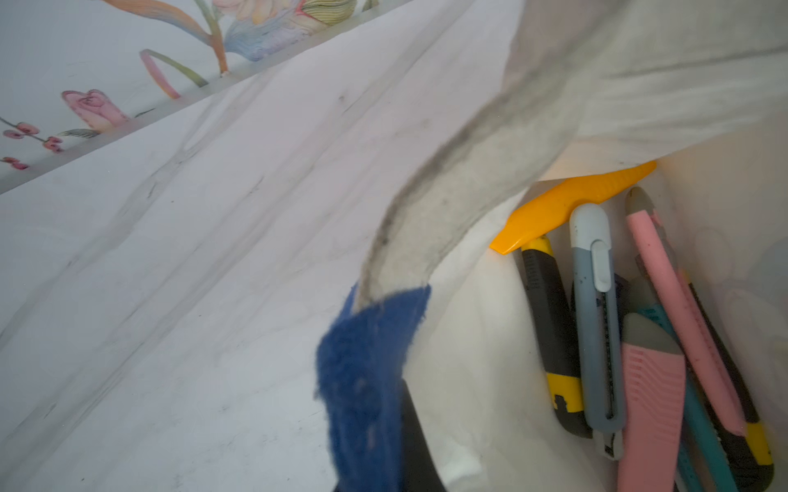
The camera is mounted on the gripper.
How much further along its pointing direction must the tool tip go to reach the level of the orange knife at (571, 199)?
About 127mm
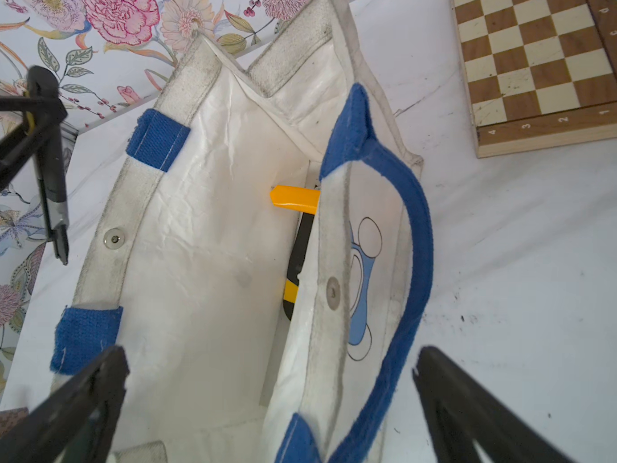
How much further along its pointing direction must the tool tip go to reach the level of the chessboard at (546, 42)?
About 263mm
